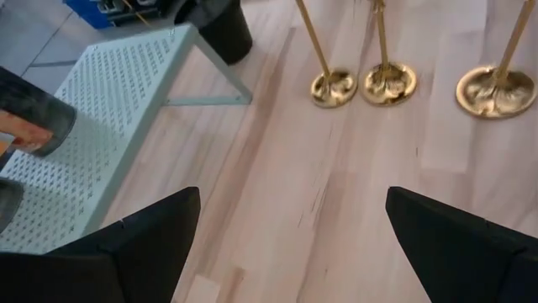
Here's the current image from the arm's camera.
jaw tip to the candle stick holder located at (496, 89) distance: 28.8 centimetres
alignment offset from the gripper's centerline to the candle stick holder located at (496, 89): right 22.0 centimetres, up 2.3 centimetres
